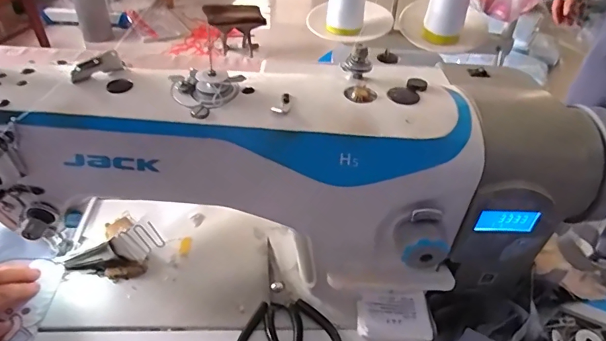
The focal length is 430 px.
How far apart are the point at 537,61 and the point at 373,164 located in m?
2.576

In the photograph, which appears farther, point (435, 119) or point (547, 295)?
point (547, 295)

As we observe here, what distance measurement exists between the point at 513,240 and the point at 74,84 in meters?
0.397

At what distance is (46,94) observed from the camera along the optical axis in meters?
0.331

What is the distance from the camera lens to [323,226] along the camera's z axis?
0.455 metres

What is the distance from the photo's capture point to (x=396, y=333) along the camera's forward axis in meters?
0.427

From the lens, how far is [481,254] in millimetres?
401

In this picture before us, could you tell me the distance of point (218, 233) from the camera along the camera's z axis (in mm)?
540

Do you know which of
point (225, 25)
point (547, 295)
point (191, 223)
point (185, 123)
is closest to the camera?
point (185, 123)

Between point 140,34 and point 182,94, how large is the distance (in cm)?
258.8

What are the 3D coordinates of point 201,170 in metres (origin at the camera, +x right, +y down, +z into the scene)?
(-0.088, -0.001, 0.376)

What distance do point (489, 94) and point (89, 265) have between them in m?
0.451

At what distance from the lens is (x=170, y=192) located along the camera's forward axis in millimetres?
378

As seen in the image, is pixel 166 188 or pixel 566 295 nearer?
pixel 166 188

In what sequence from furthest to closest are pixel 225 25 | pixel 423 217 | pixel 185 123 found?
pixel 225 25 → pixel 423 217 → pixel 185 123

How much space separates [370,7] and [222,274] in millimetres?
413

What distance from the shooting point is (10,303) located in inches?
17.03

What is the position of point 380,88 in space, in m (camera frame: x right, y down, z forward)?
(0.067, -0.070, 0.363)

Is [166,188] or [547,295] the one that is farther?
[547,295]

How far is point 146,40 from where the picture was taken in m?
2.618

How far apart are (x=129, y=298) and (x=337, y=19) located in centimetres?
44.2

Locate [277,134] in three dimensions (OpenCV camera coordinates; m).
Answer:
(-0.019, -0.027, 0.324)

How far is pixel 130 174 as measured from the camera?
0.357 m
